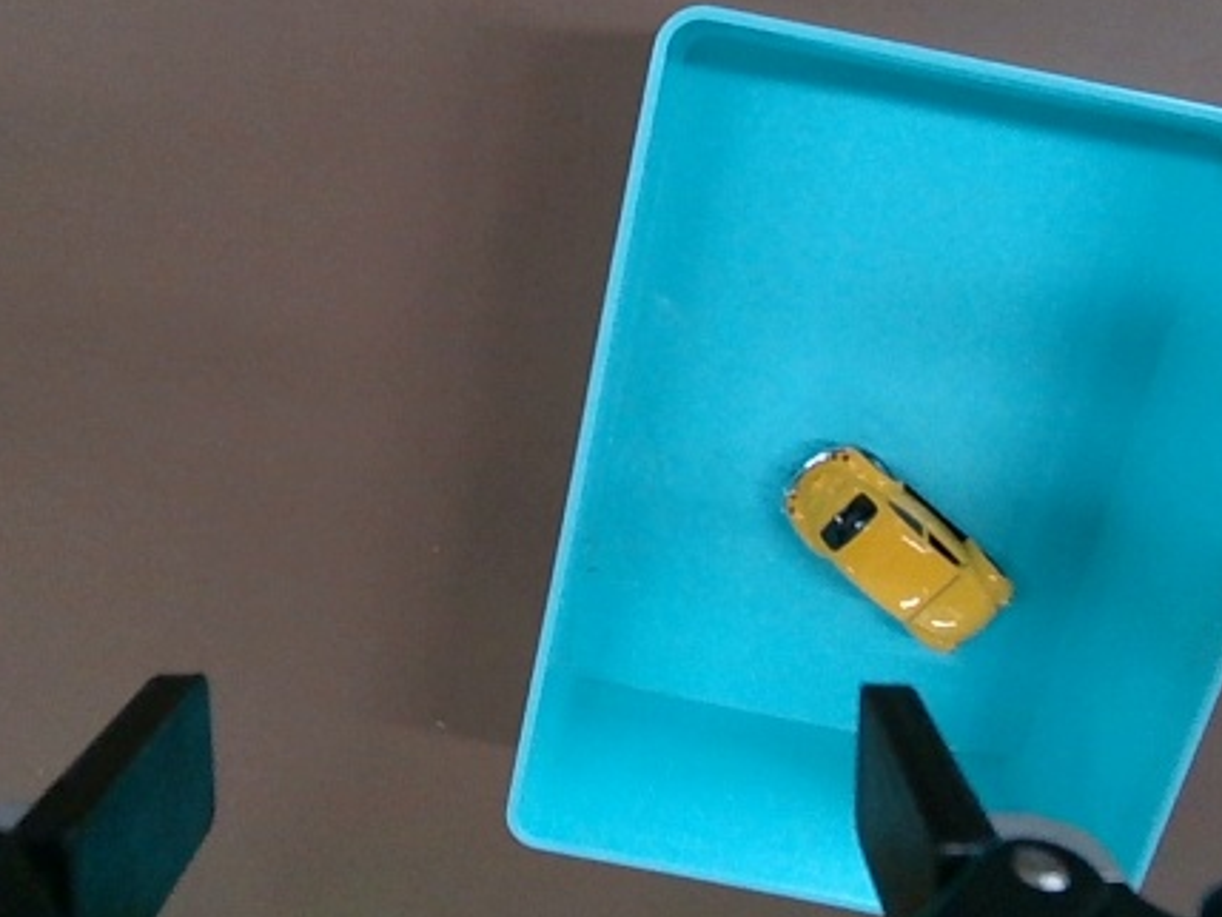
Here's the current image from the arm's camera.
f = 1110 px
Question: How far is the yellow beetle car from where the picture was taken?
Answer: 17.9 inches

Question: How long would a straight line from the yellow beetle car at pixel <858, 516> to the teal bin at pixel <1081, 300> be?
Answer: 5.1 inches

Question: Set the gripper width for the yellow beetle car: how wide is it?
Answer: 1.8 inches

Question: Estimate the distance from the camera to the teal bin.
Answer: 18.0 inches

